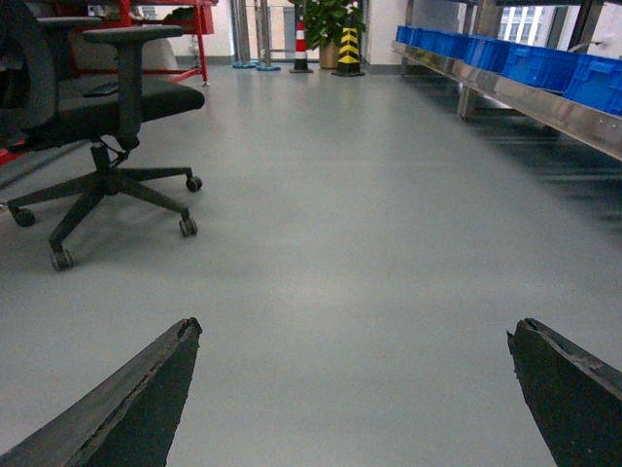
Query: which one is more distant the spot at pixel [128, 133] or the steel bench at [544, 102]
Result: steel bench at [544, 102]
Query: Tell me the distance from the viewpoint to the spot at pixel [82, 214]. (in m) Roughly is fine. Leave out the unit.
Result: 1.20
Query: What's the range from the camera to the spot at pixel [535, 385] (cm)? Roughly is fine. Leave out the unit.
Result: 9
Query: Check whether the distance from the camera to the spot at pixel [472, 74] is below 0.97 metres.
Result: no
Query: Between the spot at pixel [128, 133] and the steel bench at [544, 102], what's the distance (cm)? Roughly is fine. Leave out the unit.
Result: 147
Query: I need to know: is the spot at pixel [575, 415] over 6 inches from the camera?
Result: no
